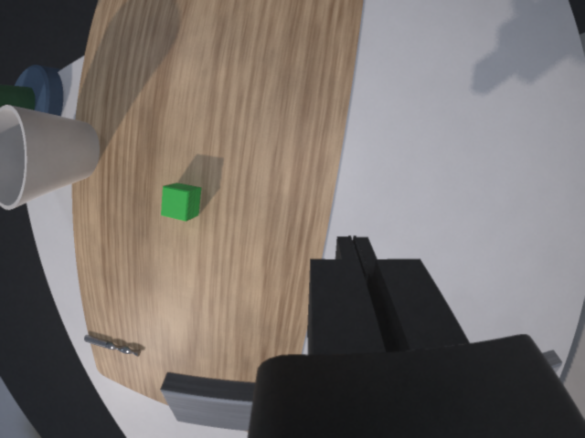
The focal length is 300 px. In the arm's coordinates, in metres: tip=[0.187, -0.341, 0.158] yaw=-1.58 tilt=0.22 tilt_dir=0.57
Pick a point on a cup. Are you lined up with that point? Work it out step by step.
Cup: pixel (46, 153)
Spot straight below the gripper: (345, 209)
Gap right in the picture ≈ -0.202 m
Gap up in the picture ≈ 0.047 m
Picture right, in the arm's axes = (cos(yaw), sin(yaw)) = (cos(-1.58), sin(-1.58)) = (-0.009, -1.000)
Picture up, in the arm's axes = (-sin(yaw), cos(yaw)) = (1.000, -0.009)
Move = gap right × picture right + gap up × picture up = -0.202 × (-0.009, -1.000) + 0.047 × (1.000, -0.009) = (0.049, 0.202) m
New position = tip + move = (0.187, -0.341) + (0.049, 0.202) = (0.236, -0.139) m
Length of the move = √(0.049² + 0.202²) = 0.208 m
Lined up (within 0.02 m)? 0.208 ≥ 0.02, so no
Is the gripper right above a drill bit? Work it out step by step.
Drill bit: pixel (111, 345)
Spot straight below the gripper: (345, 209)
Gap right in the picture ≈ -0.237 m
Gap up in the picture ≈ -0.159 m
Picture right, in the arm's axes = (cos(yaw), sin(yaw)) = (cos(-1.58), sin(-1.58)) = (-0.009, -1.000)
Picture up, in the arm's axes = (-sin(yaw), cos(yaw)) = (1.000, -0.009)
Move = gap right × picture right + gap up × picture up = -0.237 × (-0.009, -1.000) + (-0.159) × (1.000, -0.009) = (-0.157, 0.238) m
New position = tip + move = (0.187, -0.341) + (-0.157, 0.238) = (0.030, -0.103) m
Length of the move = √((-0.157)² + 0.238²) = 0.285 m
Lined up (within 0.02 m)? 0.285 ≥ 0.02, so no
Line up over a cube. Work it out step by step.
Cube: pixel (180, 201)
Spot straight below the gripper: (345, 209)
Gap right in the picture ≈ -0.113 m
Gap up in the picture ≈ 0.006 m
Picture right, in the arm's axes = (cos(yaw), sin(yaw)) = (cos(-1.58), sin(-1.58)) = (-0.009, -1.000)
Picture up, in the arm's axes = (-sin(yaw), cos(yaw)) = (1.000, -0.009)
Move = gap right × picture right + gap up × picture up = -0.113 × (-0.009, -1.000) + 0.006 × (1.000, -0.009) = (0.007, 0.113) m
New position = tip + move = (0.187, -0.341) + (0.007, 0.113) = (0.194, -0.228) m
Length of the move = √(0.007² + 0.113²) = 0.113 m
Already lined up (within 0.02 m)? 0.113 ≥ 0.02, so no
